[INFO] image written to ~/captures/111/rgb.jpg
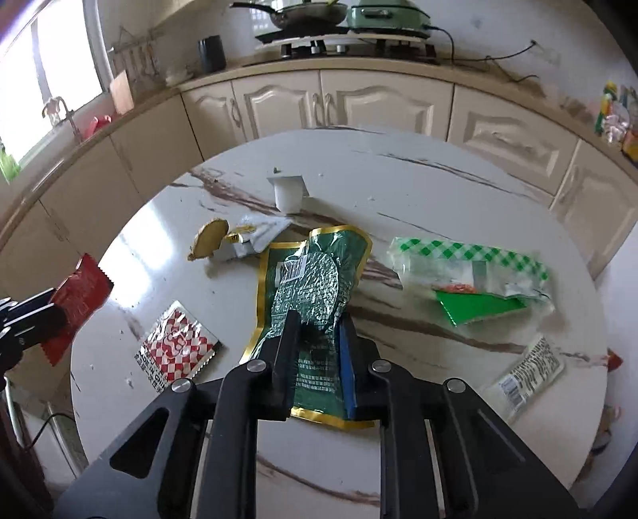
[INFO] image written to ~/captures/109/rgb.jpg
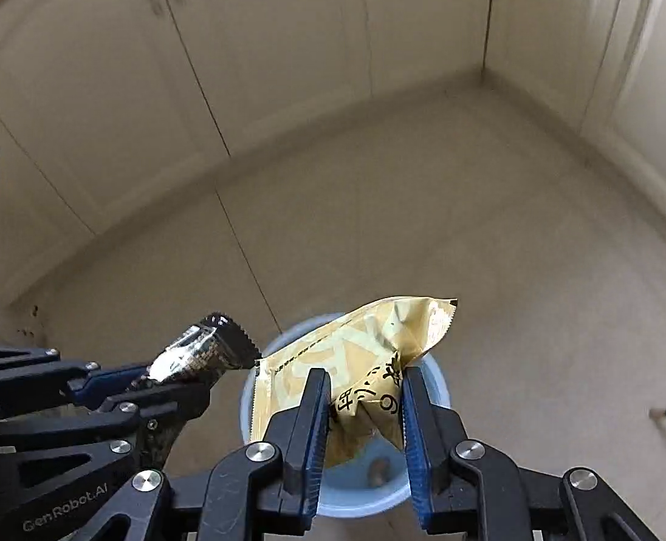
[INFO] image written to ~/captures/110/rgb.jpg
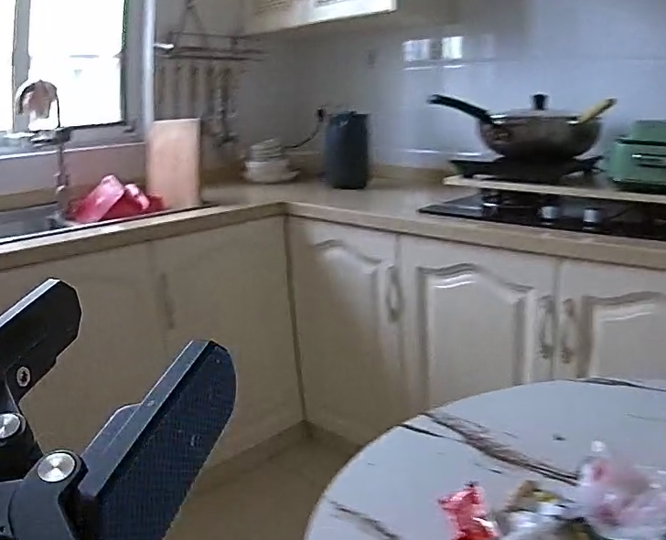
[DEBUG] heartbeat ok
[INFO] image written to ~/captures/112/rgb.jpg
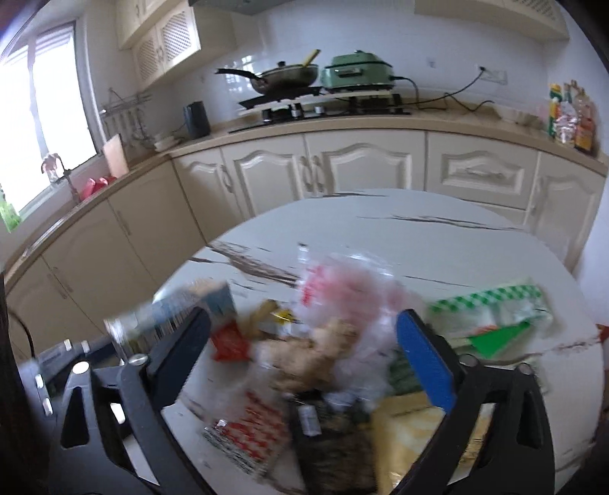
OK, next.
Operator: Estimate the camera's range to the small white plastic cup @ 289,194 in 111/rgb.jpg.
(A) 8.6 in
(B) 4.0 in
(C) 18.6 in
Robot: A
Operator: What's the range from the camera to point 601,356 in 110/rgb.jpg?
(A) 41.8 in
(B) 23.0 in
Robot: A
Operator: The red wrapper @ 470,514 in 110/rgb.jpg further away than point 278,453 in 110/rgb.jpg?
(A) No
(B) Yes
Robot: A
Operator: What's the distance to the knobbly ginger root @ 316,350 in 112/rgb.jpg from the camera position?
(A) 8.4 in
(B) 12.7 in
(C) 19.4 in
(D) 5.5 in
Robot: D
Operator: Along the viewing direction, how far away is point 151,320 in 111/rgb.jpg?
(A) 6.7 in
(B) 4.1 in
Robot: A
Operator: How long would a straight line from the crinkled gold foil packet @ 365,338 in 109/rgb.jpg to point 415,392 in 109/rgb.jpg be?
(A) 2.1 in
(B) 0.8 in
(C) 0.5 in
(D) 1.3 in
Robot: D
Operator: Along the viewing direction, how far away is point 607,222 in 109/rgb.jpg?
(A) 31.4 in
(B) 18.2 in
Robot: A
